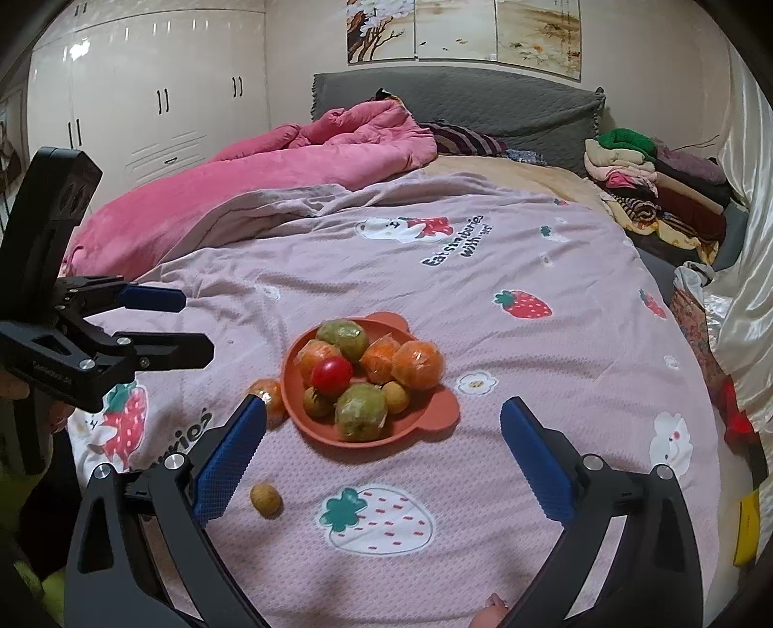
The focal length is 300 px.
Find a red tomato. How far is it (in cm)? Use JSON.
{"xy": [331, 376], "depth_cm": 22.0}
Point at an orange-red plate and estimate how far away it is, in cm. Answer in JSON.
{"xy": [433, 410], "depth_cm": 21.7}
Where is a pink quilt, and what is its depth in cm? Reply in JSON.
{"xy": [355, 147], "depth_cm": 76.0}
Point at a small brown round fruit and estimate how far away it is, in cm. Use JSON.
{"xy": [264, 495], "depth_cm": 17.4}
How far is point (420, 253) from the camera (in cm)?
43.8
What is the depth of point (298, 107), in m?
2.13
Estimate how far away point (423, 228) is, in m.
0.52
